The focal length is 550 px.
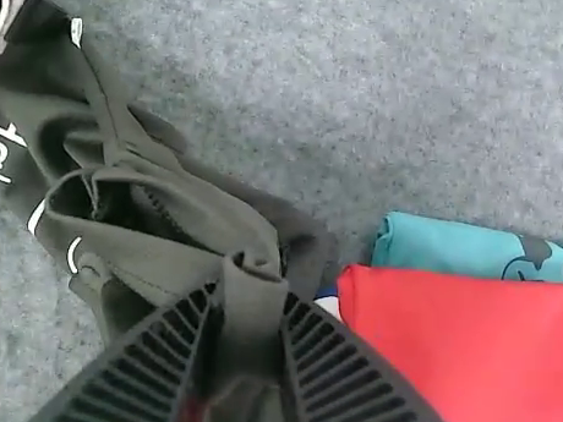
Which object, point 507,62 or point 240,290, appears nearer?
point 240,290

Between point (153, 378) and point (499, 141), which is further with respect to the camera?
point (499, 141)

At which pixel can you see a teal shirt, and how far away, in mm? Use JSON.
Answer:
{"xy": [475, 251], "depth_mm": 329}

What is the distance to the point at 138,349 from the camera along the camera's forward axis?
0.331ft

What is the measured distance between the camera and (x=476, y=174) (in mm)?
360

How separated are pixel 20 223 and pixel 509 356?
10.20 inches

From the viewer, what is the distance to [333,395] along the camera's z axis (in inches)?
3.74

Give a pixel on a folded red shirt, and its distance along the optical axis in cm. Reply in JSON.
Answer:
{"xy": [475, 372], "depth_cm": 26.6}

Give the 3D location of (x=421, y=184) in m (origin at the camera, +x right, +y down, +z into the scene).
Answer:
(0.089, -0.017, 0.350)

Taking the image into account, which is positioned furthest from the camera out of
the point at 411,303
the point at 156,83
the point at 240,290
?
the point at 156,83

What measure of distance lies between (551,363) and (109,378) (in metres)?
0.252

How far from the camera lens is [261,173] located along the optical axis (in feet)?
1.070

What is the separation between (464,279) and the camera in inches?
10.95

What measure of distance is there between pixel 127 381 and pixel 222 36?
271mm

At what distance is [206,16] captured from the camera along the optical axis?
1.071 ft

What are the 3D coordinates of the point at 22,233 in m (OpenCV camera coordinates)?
(-0.136, 0.011, 0.293)

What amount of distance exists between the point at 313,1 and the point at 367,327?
20.5cm

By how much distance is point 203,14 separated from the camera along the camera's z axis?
326 mm

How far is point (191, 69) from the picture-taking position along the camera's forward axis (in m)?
0.322
